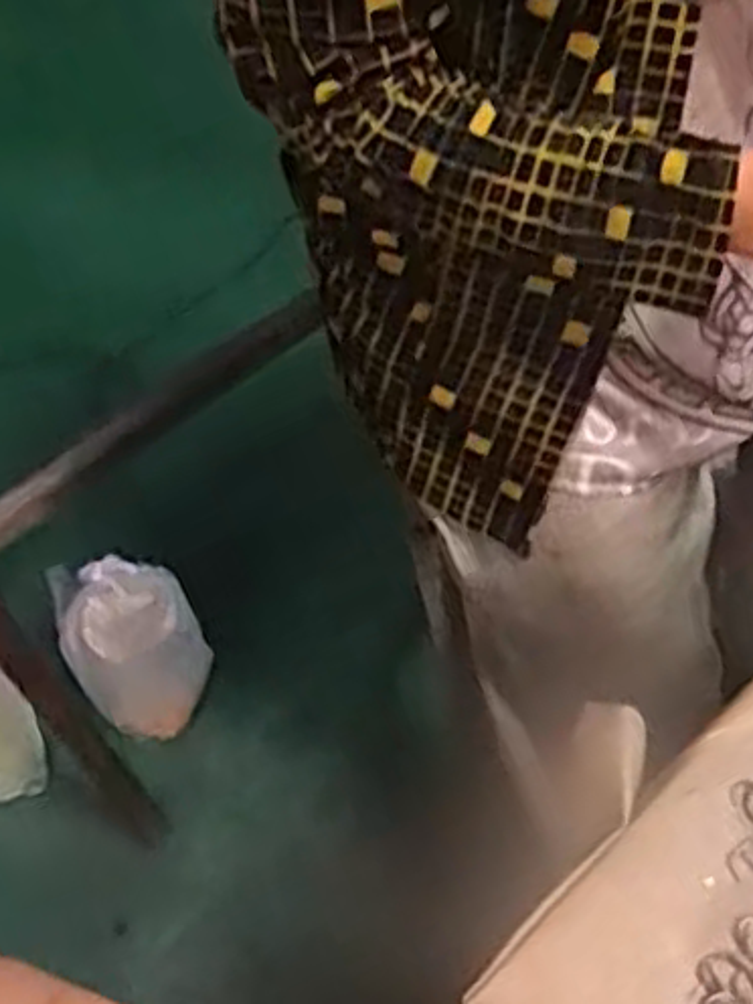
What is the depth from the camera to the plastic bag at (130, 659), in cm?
127.8
